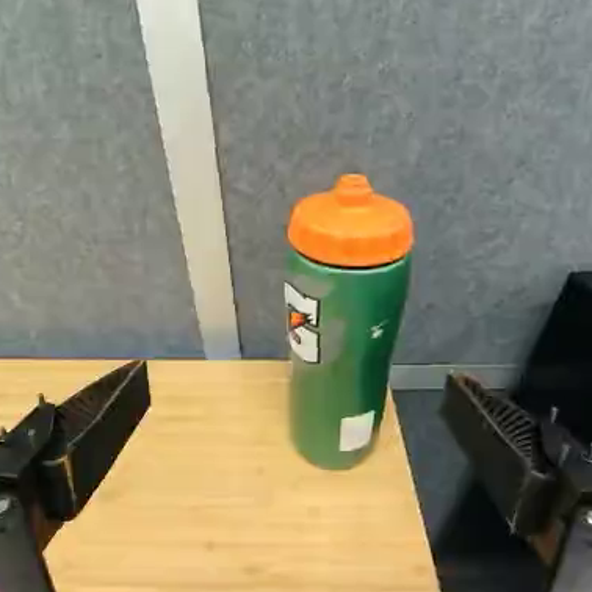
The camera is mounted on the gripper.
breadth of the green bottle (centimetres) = 7
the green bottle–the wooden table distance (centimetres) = 17
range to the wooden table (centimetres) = 25
